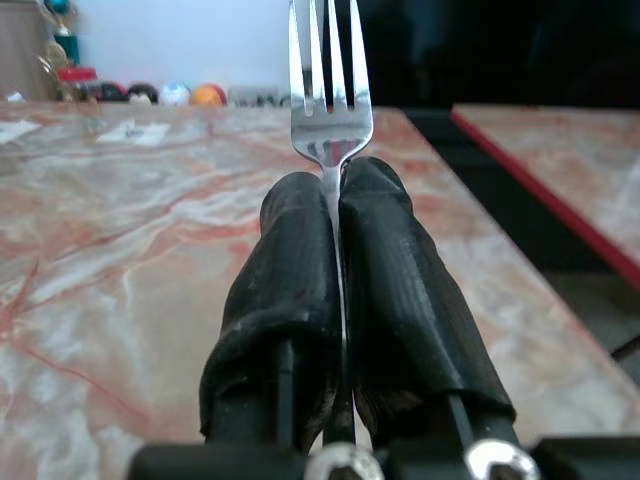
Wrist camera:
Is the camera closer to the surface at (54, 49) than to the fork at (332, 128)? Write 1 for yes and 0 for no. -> 0
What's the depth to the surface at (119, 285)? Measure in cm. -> About 29.4 cm.
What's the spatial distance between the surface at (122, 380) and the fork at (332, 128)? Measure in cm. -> ~19.4 cm
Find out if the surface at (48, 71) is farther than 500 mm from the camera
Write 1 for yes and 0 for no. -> 1
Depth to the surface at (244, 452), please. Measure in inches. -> 2.2 in or so.
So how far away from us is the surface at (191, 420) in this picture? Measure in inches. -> That's 8.0 in.
